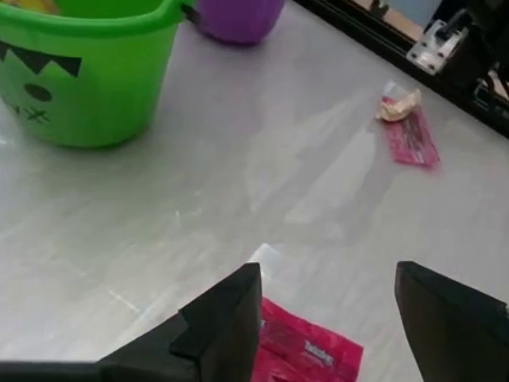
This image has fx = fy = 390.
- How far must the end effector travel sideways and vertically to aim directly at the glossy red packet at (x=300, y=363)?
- left: 0.4 cm and down: 13.0 cm
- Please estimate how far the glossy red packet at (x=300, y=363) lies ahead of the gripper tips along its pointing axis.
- 11.8 cm
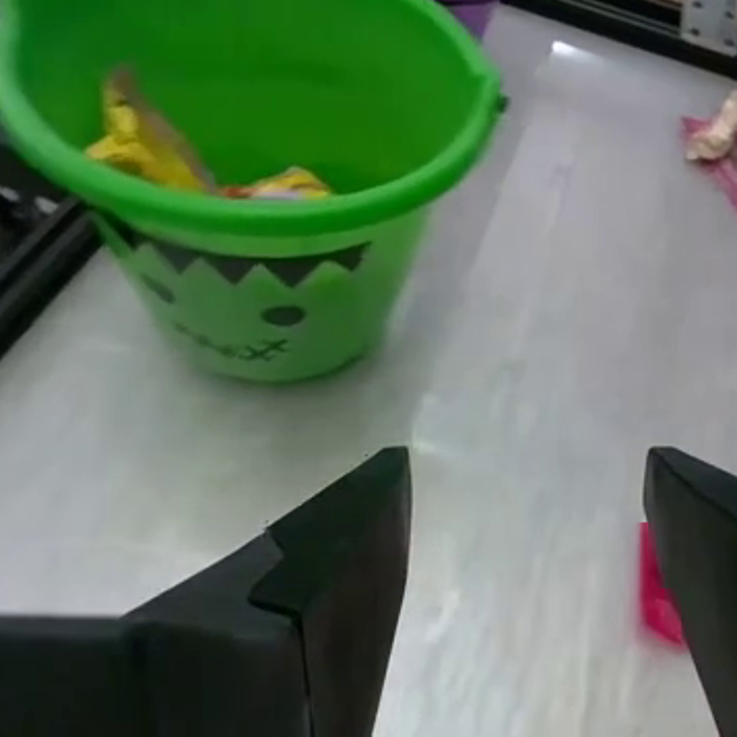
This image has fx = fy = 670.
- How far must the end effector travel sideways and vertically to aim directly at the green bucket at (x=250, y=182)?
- left: 12.3 cm and up: 3.0 cm
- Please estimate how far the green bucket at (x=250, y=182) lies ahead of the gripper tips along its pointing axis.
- 25.3 cm
